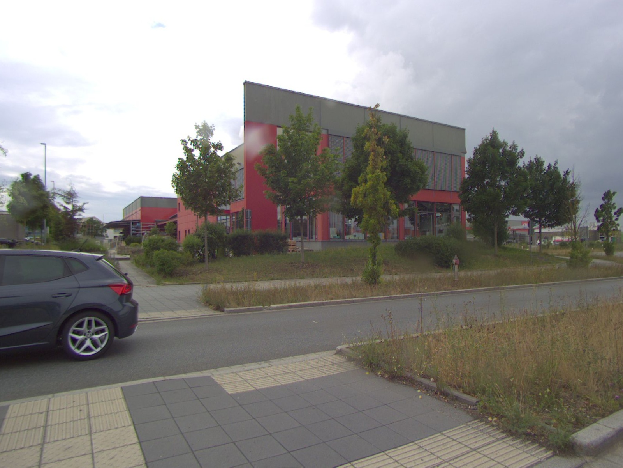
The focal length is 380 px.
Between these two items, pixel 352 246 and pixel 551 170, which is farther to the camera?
pixel 551 170

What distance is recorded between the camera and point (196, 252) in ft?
68.1

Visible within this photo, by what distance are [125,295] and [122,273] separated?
0.30 metres

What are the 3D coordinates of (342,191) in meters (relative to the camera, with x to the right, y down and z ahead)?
(1.73, -2.33, 21.98)

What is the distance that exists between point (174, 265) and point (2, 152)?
23.6ft

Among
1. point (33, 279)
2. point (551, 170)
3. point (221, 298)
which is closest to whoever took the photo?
point (33, 279)

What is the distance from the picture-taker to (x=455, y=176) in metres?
38.2

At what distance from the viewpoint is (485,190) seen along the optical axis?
1146 inches

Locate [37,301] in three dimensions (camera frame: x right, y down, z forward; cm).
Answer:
(-338, 80, 453)

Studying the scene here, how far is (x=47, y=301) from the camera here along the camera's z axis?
4578 millimetres

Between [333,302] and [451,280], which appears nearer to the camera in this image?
[333,302]

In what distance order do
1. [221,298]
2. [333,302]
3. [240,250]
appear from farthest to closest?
[240,250]
[333,302]
[221,298]

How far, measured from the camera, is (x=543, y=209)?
3346 centimetres

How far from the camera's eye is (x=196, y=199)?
1647 centimetres

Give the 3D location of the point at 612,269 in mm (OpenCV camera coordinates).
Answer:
(16476, 1875, 22002)

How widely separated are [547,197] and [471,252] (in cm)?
932

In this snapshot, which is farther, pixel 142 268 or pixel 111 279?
pixel 142 268

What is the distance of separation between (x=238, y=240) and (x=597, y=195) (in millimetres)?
34253

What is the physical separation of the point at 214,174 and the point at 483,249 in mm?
23215

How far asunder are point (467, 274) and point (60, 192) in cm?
2141

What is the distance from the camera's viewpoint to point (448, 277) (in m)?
16.1

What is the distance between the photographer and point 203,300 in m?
9.99

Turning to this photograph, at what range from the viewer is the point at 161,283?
216 inches
